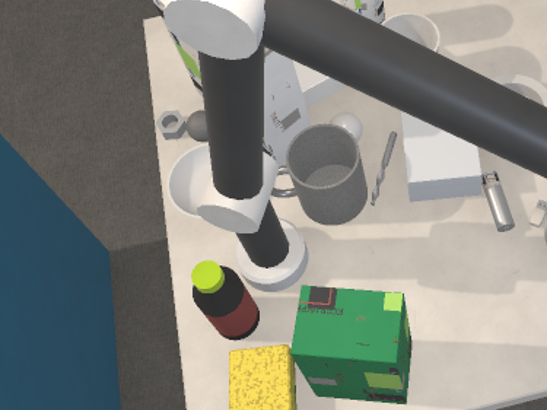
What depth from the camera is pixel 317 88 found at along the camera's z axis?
1.07 metres

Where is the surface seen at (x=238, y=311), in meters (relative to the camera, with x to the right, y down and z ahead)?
(-0.035, 0.110, 0.922)

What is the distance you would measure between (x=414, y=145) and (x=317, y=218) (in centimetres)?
14.2

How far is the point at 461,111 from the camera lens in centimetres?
57.1

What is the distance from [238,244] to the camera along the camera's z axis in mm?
997

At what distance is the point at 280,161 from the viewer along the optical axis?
3.485ft

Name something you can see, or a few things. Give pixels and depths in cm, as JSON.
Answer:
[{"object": "box", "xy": [353, 343], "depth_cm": 79.0}, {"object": "sponge", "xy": [261, 399], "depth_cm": 91.3}, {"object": "mug", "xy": [323, 167], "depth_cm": 105.5}, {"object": "nut", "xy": [169, 118], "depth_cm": 112.1}]

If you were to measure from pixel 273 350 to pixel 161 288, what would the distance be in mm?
885

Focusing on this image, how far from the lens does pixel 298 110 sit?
1008mm

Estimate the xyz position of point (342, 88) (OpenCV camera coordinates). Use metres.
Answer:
(0.087, -0.149, 1.101)

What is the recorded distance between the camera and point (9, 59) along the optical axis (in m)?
2.12

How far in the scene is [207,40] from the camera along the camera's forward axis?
55.5 cm

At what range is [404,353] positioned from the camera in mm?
855
